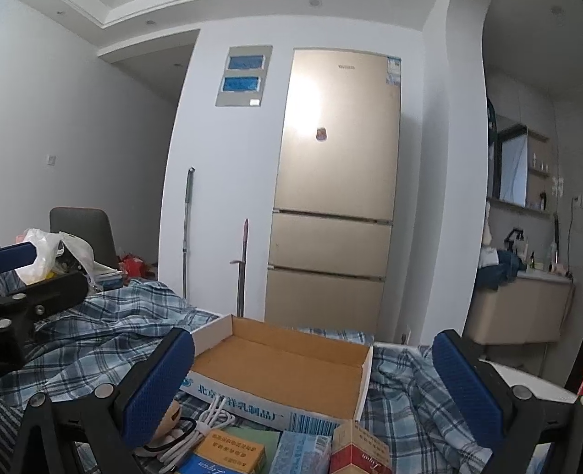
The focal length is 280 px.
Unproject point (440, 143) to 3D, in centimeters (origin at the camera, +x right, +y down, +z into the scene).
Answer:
(76.2, -49.8, 126.1)

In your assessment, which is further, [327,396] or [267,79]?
[267,79]

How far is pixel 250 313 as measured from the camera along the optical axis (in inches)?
70.62

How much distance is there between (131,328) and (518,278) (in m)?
1.575

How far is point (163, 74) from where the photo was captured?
2610mm

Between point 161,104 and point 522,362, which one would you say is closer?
point 522,362

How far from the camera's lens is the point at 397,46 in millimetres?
1548

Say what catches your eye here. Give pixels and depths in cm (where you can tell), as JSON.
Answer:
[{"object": "white coiled cable", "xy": [203, 428]}, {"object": "white table", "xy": [537, 387]}, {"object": "light-blue tissue pack", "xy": [296, 469], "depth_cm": 14.6}, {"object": "red-gold pack", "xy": [360, 469], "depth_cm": 14.8}, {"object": "blue plaid cloth", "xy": [97, 341], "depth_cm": 32.6}]

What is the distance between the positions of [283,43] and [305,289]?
5.465 feet

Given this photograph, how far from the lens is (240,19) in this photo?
1686 millimetres

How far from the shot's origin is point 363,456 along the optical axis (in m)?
0.165

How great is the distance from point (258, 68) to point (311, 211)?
3.958 feet

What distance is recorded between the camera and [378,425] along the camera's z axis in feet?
0.833

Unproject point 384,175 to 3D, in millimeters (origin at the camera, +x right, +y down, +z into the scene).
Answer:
(395, -265, 1140)

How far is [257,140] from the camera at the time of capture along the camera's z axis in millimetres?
1722

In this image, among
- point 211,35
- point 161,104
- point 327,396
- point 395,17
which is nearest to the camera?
point 327,396

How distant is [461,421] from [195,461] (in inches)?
10.19

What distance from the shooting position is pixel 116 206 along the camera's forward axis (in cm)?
274.0
